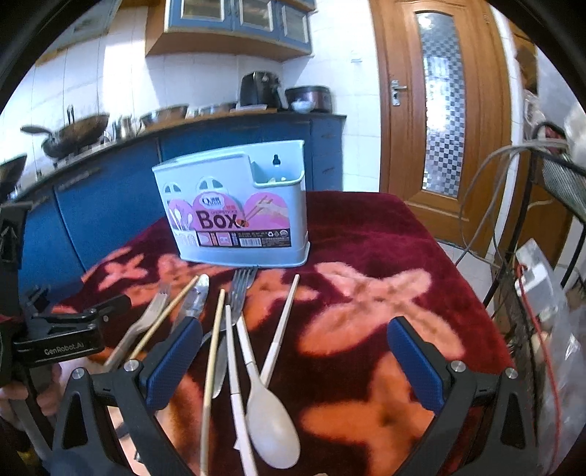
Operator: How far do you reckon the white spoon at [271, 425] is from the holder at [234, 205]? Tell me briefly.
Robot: Roughly 20.6 cm.
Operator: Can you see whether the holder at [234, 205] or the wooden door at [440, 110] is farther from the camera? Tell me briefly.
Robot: The wooden door is further.
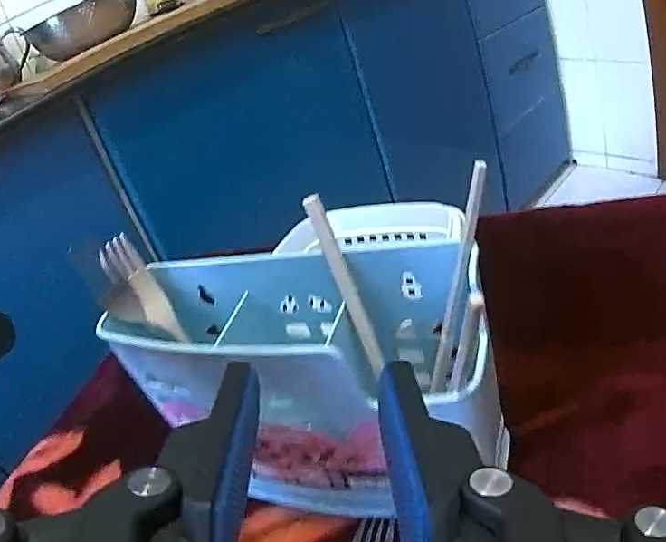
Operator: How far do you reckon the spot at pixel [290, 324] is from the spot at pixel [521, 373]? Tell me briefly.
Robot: Roughly 15.8 cm.
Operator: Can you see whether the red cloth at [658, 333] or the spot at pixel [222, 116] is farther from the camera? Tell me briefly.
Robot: The spot at pixel [222, 116] is further.
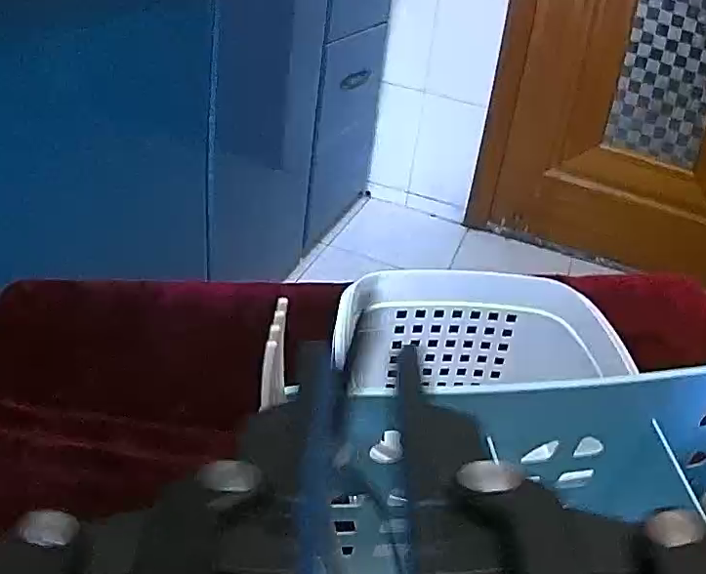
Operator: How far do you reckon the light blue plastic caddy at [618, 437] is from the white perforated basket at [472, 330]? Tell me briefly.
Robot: Roughly 13.8 cm.
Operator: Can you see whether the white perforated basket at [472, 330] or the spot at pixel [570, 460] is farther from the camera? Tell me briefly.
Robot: The white perforated basket at [472, 330] is further.
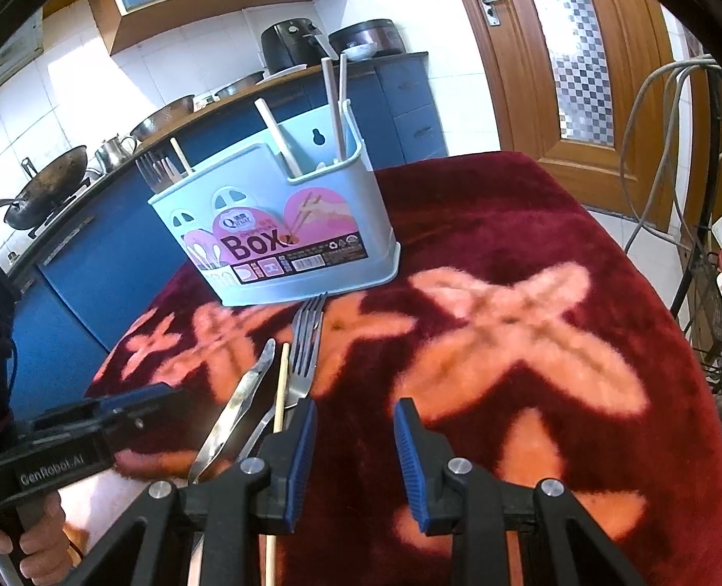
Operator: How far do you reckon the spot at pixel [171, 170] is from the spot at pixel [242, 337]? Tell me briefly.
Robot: Roughly 19.0 cm.
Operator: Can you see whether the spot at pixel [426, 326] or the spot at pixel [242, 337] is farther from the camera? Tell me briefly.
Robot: The spot at pixel [242, 337] is further.
